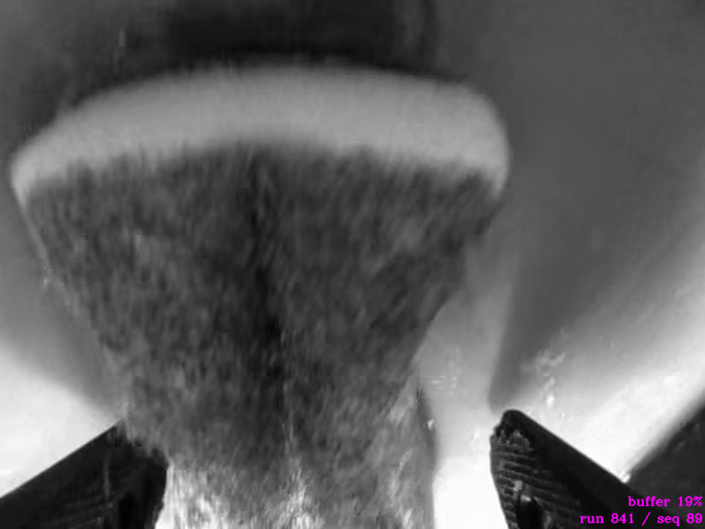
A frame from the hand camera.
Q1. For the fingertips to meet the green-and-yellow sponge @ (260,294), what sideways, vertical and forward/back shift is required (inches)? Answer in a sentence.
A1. The TCP reaches the green-and-yellow sponge @ (260,294) after a tool-frame translation of 0.3 inches left, 1.6 inches up and 0.6 inches back.

